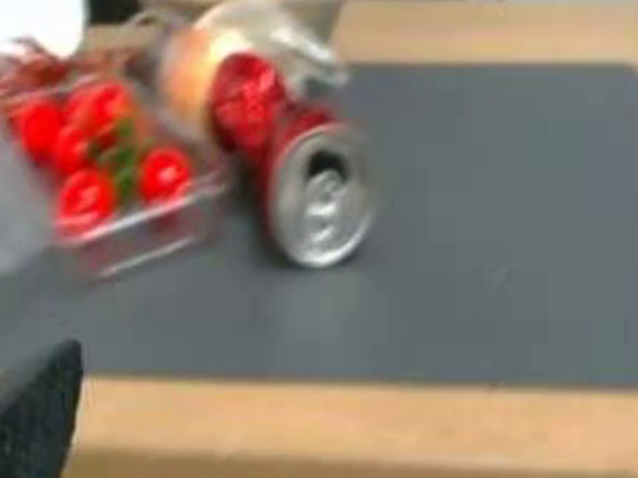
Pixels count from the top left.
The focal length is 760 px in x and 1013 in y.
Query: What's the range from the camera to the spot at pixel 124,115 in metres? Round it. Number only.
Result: 0.42
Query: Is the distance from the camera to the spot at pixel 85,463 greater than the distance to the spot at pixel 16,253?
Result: No.
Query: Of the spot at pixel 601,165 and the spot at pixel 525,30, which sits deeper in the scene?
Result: spot at pixel 525,30
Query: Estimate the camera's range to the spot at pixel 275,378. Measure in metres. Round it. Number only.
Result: 0.30
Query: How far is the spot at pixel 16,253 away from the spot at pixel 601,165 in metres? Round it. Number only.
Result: 0.33
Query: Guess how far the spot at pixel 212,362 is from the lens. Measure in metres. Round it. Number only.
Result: 0.31
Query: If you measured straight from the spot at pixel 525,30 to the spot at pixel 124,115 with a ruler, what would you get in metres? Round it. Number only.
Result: 0.44
